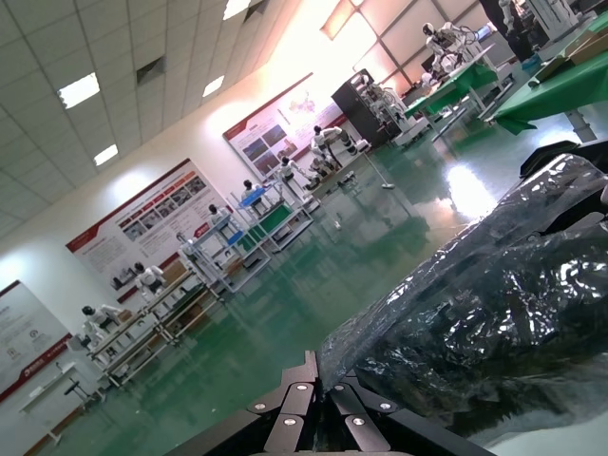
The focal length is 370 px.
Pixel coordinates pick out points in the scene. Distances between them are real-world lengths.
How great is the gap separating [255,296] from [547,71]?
4848 mm

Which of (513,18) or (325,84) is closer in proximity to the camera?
(513,18)

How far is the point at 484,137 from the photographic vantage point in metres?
4.832

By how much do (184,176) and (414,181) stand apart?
4868 mm

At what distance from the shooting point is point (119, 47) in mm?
4733

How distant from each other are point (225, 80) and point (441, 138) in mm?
4814

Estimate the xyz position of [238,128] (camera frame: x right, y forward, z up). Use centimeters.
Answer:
(-136.9, 814.9, 213.6)

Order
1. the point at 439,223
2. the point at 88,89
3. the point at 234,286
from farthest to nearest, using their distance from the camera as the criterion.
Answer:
the point at 234,286 → the point at 88,89 → the point at 439,223

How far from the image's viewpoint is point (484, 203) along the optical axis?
129.03 inches

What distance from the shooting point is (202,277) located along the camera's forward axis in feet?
22.983

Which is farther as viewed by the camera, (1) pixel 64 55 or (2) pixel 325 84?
(2) pixel 325 84

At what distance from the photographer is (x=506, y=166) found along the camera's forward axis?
3613 mm

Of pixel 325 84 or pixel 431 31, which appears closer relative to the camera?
pixel 431 31

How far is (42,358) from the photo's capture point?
21.923 feet

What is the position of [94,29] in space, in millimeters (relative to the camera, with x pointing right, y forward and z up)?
(-2336, 4157, 2217)

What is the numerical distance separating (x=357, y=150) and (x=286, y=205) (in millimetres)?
2593

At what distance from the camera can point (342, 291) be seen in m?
3.771

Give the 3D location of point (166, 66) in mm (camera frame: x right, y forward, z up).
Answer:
(-2188, 6006, 2587)

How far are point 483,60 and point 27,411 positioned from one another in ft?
31.041

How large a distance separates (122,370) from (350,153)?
5661 millimetres

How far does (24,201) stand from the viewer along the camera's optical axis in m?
6.432

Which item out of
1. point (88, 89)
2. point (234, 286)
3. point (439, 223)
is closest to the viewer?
point (439, 223)

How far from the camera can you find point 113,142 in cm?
696.1
